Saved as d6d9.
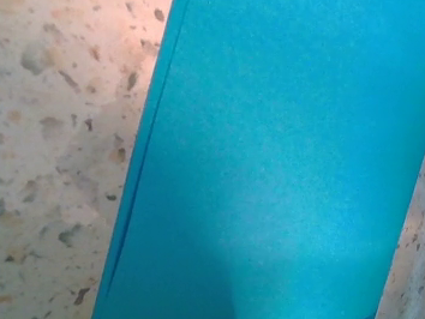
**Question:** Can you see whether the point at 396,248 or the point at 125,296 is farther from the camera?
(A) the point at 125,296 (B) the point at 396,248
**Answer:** (B)

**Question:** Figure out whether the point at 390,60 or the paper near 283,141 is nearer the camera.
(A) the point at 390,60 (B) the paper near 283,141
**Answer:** (B)

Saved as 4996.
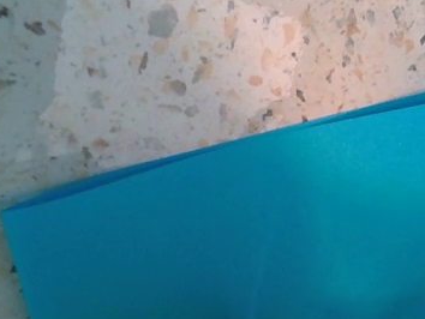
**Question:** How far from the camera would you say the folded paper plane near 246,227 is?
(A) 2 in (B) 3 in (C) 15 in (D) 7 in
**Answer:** (B)

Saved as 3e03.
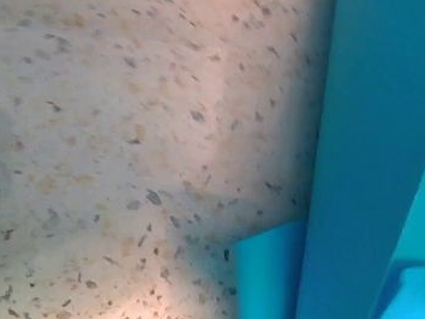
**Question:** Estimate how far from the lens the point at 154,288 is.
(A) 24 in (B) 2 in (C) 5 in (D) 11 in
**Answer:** (C)

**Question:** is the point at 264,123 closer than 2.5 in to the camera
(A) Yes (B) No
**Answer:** (B)

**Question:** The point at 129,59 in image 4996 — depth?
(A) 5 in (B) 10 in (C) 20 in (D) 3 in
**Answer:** (D)

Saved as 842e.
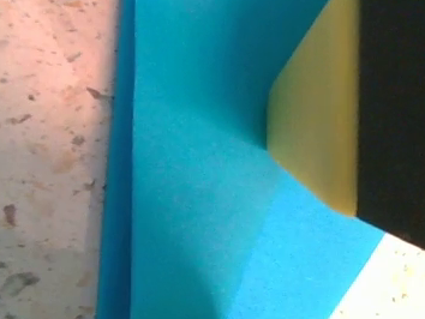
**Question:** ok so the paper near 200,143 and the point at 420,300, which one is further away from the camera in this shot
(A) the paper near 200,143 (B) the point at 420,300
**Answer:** (B)

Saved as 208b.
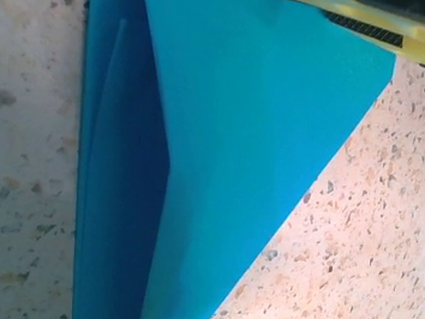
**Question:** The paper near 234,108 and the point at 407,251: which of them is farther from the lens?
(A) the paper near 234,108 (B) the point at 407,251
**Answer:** (B)

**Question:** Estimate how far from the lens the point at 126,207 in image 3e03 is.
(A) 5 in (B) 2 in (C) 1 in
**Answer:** (A)

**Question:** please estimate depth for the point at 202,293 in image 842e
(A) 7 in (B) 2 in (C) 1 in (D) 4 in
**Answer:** (D)

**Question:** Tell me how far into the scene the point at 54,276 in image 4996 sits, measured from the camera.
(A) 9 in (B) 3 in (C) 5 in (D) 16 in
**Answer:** (B)

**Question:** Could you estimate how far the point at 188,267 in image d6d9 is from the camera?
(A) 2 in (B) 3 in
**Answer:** (B)

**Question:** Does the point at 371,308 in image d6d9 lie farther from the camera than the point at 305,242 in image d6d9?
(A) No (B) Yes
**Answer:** (B)

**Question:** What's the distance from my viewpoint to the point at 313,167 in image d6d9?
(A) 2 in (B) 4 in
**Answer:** (B)

